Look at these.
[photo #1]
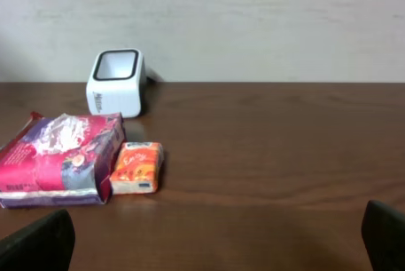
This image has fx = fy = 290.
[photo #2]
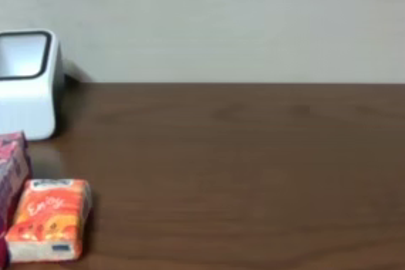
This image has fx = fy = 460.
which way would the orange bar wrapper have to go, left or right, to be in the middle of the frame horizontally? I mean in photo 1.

right

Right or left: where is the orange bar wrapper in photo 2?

left

